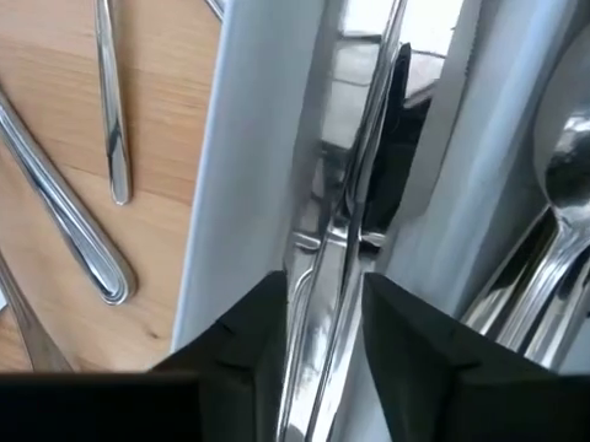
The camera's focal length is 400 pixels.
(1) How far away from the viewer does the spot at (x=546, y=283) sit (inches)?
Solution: 4.6
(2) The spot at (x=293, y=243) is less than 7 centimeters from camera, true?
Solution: no
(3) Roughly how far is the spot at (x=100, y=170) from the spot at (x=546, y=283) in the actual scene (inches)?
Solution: 6.6
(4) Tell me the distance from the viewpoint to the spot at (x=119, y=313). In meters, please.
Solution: 0.179
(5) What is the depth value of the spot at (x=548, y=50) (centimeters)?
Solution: 9.8
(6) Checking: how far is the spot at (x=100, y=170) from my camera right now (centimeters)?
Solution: 16.6
